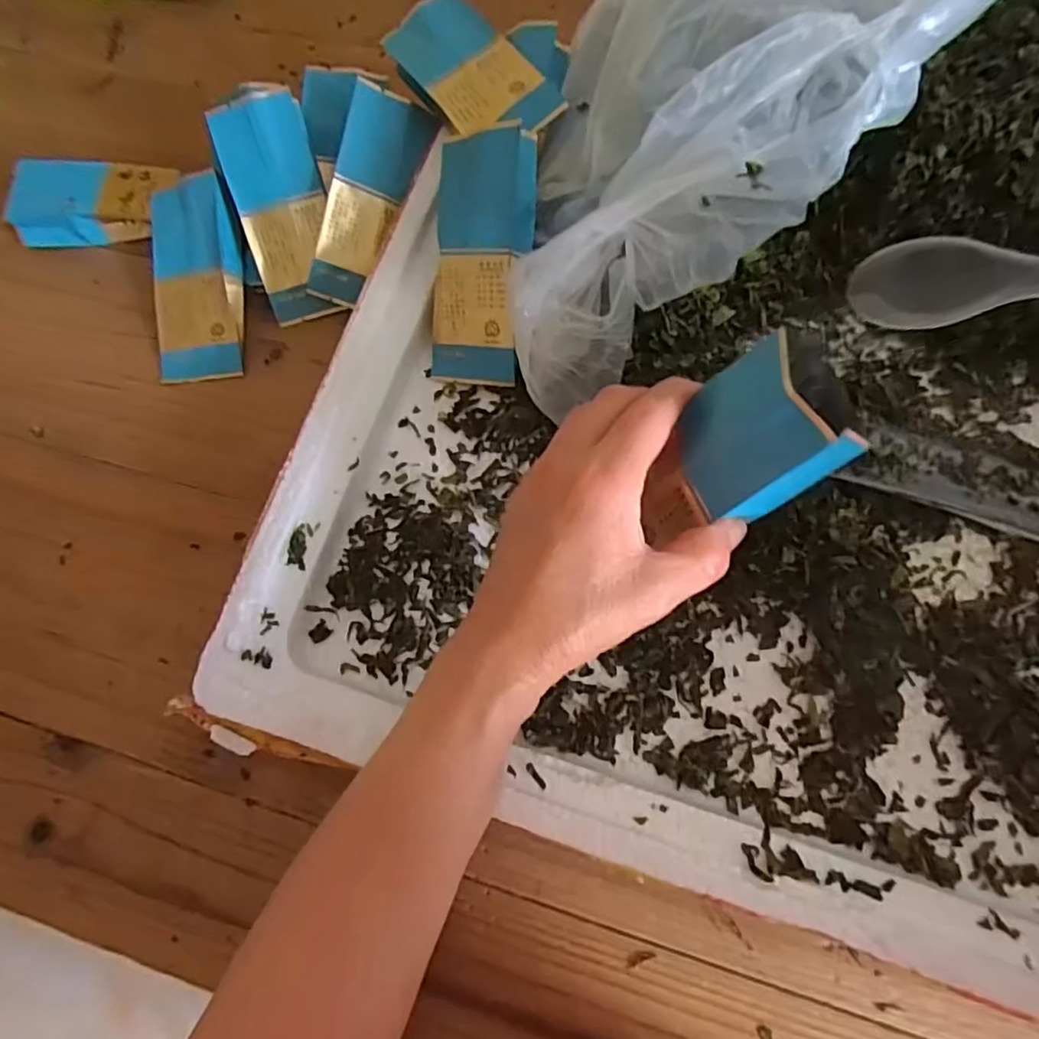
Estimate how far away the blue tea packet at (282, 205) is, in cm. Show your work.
Edge pixels: (242, 87), (311, 320)
True size ~ 15.3 cm
Apparent size = sqrt((311 - 242)**2 + (320 - 87)**2) = 243 px
Focal length ~ 610 px
Distance from the camera = focal length * true size / apparent size = 610 * 15.3 / 243 = 38.4 cm
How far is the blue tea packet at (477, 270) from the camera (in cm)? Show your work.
Edge pixels: (497, 125), (487, 385)
True size ~ 14.1 cm
Apparent size = sqrt((497 - 487)**2 + (385 - 125)**2) = 260 px
Distance from the camera = focal length * true size / apparent size = 610 * 14.1 / 260 = 33.1 cm
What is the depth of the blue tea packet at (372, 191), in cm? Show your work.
Edge pixels: (399, 97), (331, 302)
True size ~ 13.4 cm
Apparent size = sqrt((399 - 331)**2 + (302 - 97)**2) = 216 px
Distance from the camera = focal length * true size / apparent size = 610 * 13.4 / 216 = 37.8 cm
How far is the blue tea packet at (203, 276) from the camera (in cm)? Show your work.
Edge pixels: (191, 174), (206, 379)
True size ~ 13.2 cm
Apparent size = sqrt((206 - 191)**2 + (379 - 174)**2) = 206 px
Distance from the camera = focal length * true size / apparent size = 610 * 13.2 / 206 = 39.1 cm
